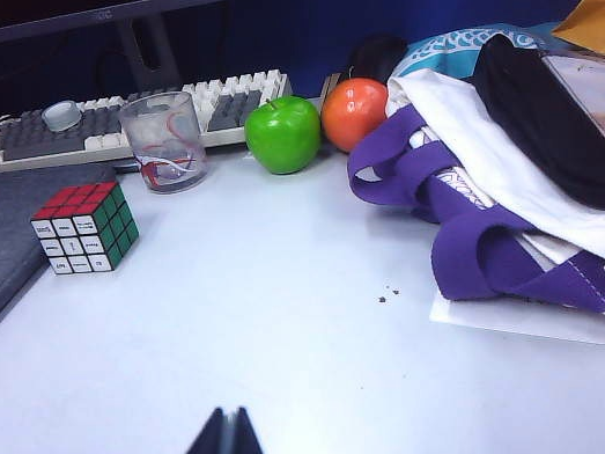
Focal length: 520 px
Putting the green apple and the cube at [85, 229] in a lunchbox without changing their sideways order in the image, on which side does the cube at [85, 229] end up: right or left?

left

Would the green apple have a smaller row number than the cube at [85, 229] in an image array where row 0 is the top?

yes

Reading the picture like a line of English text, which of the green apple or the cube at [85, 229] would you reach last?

the green apple

